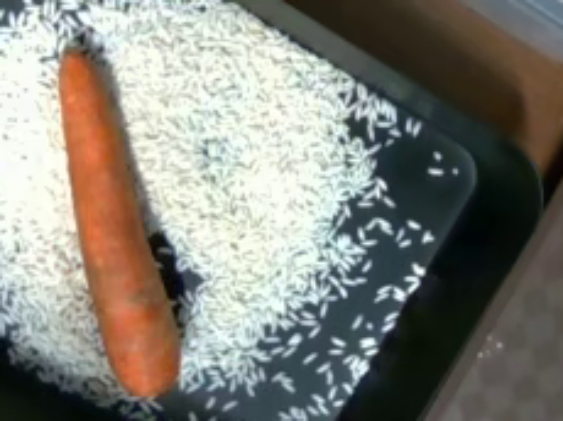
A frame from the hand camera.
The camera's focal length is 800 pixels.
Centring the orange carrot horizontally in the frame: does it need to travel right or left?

right

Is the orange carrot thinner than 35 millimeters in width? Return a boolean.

true

